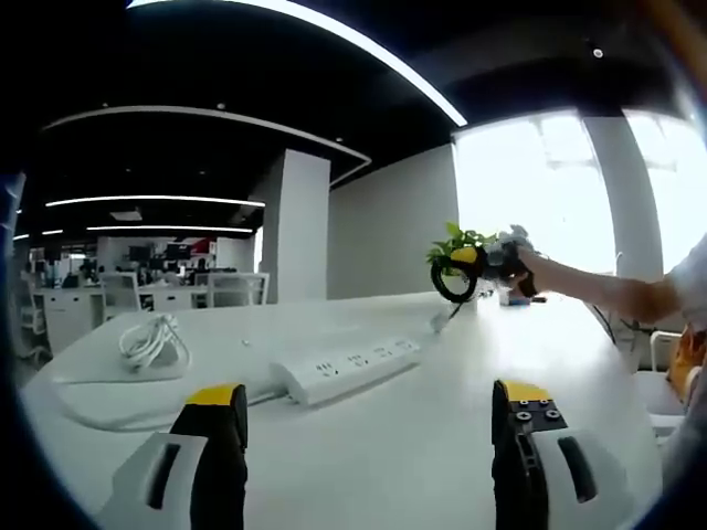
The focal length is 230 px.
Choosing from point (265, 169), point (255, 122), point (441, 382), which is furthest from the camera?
point (265, 169)

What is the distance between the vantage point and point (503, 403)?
3.10 inches

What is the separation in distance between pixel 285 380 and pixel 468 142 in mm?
2995

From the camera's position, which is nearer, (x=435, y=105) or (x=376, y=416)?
(x=376, y=416)

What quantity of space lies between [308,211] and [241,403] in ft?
11.55

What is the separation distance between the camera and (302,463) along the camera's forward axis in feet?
0.41

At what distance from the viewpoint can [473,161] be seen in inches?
88.58

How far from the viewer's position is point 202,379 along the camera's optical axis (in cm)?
22.8

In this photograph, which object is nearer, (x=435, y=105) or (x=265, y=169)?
(x=435, y=105)

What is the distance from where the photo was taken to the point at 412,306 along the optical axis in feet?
3.10

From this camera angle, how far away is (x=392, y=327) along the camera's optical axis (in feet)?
1.87

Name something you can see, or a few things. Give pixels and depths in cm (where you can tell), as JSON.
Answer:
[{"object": "coiled white cable", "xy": [152, 339]}, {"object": "green potted plant", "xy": [463, 241]}, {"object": "white desk", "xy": [442, 441], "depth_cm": 14.9}, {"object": "white power strip", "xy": [349, 369], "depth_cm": 25.4}]

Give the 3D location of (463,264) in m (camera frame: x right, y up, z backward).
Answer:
(0.173, 0.025, -0.382)

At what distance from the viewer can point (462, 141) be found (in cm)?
232.2

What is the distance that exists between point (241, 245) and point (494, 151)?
5270 mm

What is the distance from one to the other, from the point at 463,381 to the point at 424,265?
2587mm

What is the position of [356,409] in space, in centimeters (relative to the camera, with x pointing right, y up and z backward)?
(-0.8, -13.1, -20.9)

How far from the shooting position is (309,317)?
689 millimetres
